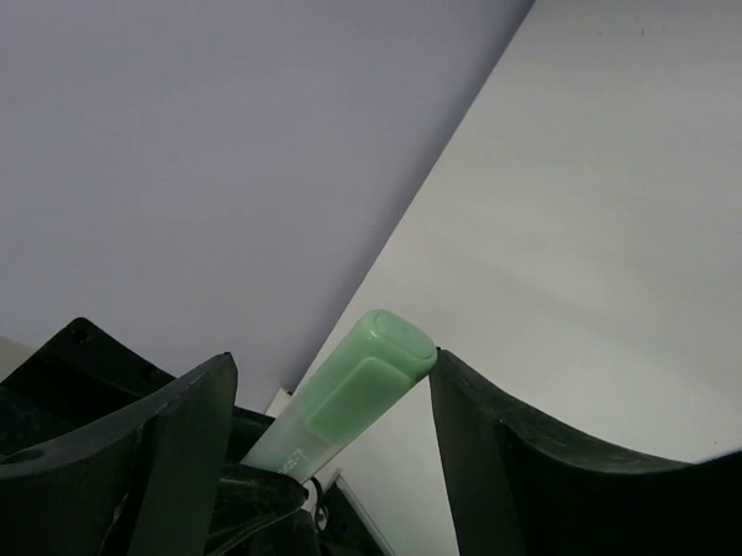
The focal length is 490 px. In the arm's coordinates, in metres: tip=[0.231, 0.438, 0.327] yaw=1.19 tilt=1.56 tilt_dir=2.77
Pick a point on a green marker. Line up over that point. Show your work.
Green marker: pixel (387, 355)
Going straight down, the gripper lands at: (671, 532)
Gap right in the picture ≈ 0.029 m, ignoring height (the point only appears left of the landing spot because of the viewpoint)
Gap up in the picture ≈ -0.013 m, ignoring height (the point only appears above the landing spot because of the viewpoint)
Picture right, in the arm's axes = (cos(yaw), sin(yaw)) = (cos(1.19), sin(1.19)) = (0.372, 0.928)
Picture up, in the arm's axes = (-sin(yaw), cos(yaw)) = (-0.928, 0.372)
Move = gap right * picture right + gap up * picture up = 0.029 * (0.372, 0.928) + (-0.013) * (-0.928, 0.372) = (0.023, 0.022) m
Target = tip + move = (0.231, 0.438) + (0.023, 0.022) = (0.254, 0.460) m
Length of the move = sqrt(0.023^2 + 0.022^2) = 0.032 m
Lined up before moving (within 0.02 m)? 0.032 >= 0.02, so no
